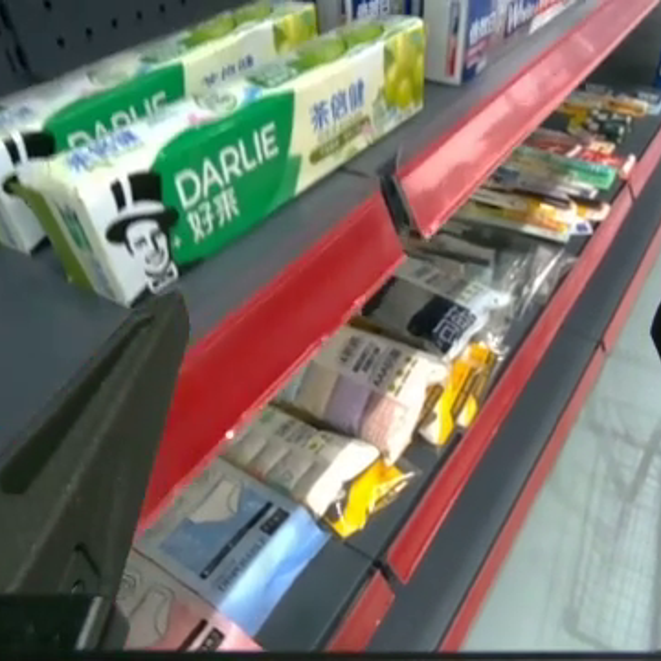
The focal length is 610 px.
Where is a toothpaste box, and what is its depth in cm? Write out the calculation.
Location: (235, 538)
Edges: (194, 589), (271, 489)
Size in pixels = √((271 − 194)² + (589 − 489)²) = 126 px
True size ≈ 11.5 cm
Depth = focal length × true size / size in pixels = 610 × 11.5 / 126 = 55.7 cm
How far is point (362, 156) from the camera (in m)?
0.324
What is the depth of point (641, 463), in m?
1.279
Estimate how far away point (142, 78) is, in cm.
29.1
